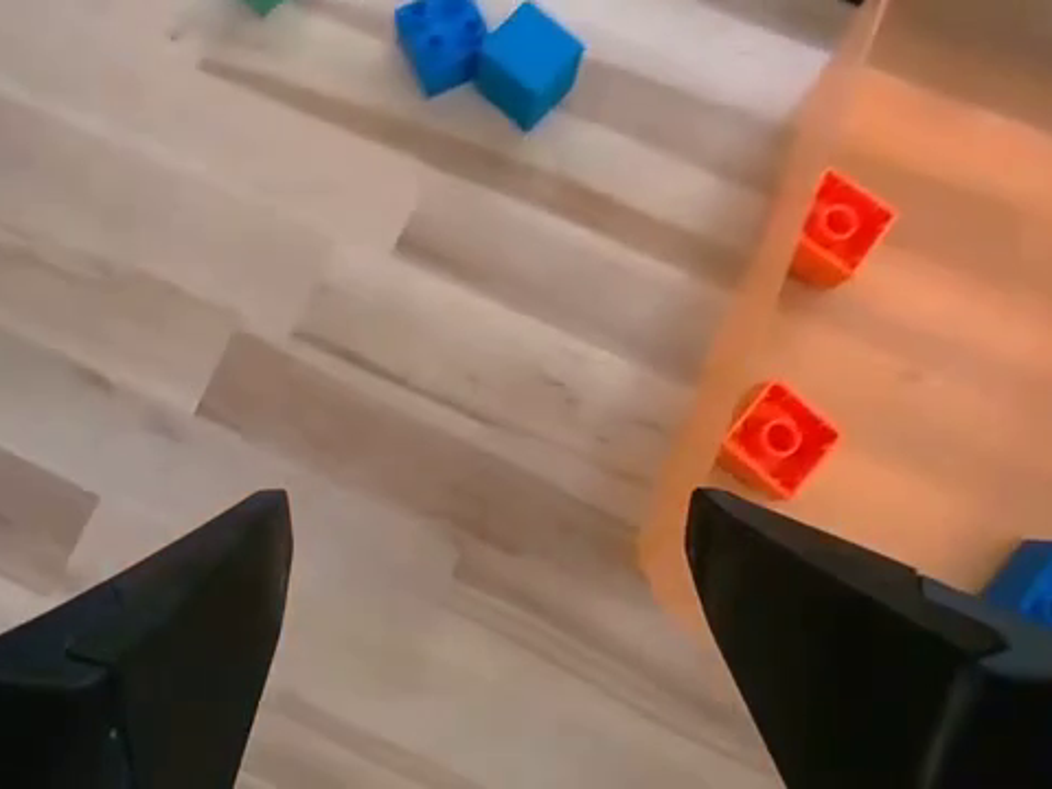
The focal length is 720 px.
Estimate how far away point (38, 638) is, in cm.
6.2
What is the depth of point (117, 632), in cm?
6.3
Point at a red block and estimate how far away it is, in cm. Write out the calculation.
Pixel: (779, 441)
Endpoints: (743, 478), (805, 404)
Apparent size = √((805 − 743)² + (478 − 404)²) = 97 px
Physical size ≈ 3.4 cm
Distance from the camera = focal length × physical size ÷ apparent size = 720 × 3.4 ÷ 97 = 25.2 cm
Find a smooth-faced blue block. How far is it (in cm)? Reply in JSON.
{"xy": [428, 42], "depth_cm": 28.4}
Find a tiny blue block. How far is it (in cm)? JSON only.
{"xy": [531, 55], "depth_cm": 27.1}
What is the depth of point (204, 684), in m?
0.075
